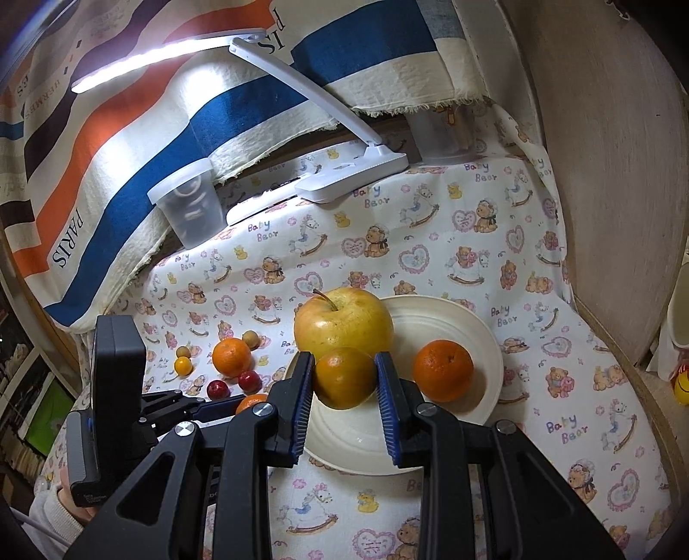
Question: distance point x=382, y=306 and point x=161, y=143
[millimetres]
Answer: 406 mm

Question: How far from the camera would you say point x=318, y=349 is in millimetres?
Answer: 204 mm

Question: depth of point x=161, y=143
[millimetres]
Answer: 290 mm

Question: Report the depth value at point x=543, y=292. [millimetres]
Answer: 267 mm

